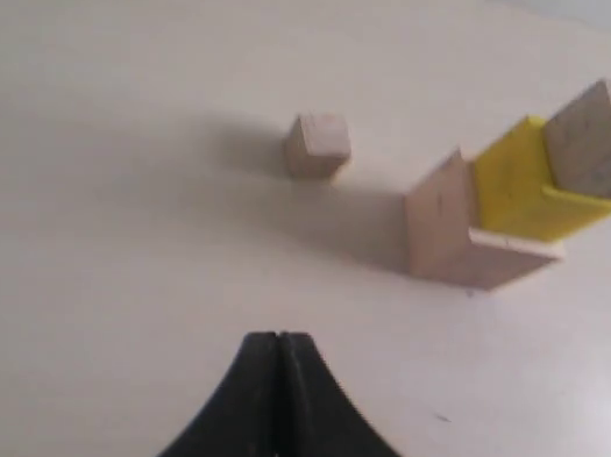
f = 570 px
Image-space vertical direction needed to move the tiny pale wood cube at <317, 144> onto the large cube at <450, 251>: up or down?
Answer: Down
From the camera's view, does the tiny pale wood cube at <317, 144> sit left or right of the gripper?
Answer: Right
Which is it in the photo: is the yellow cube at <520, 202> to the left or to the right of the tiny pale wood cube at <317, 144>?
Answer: Right
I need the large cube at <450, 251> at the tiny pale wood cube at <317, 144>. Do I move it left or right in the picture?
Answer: Left
